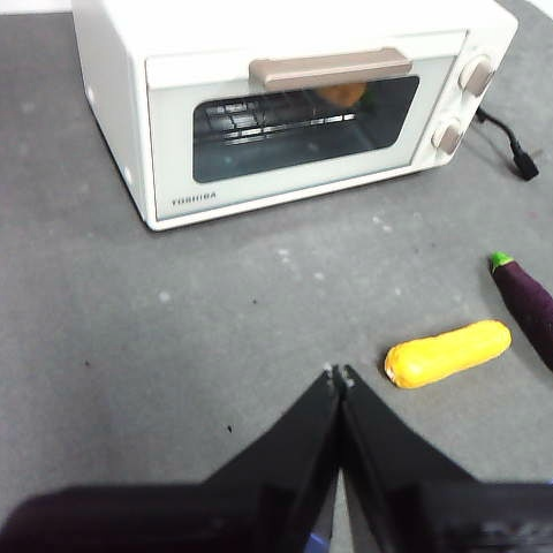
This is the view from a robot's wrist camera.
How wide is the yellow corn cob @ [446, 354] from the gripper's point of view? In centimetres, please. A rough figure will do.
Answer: 4 centimetres
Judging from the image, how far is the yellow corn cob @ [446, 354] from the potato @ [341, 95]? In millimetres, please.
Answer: 247 millimetres
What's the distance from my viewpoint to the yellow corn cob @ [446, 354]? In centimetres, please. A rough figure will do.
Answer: 45 centimetres
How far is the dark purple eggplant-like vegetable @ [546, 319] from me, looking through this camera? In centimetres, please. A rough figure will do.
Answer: 51 centimetres
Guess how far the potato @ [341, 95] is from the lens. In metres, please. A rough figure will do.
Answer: 0.47 metres
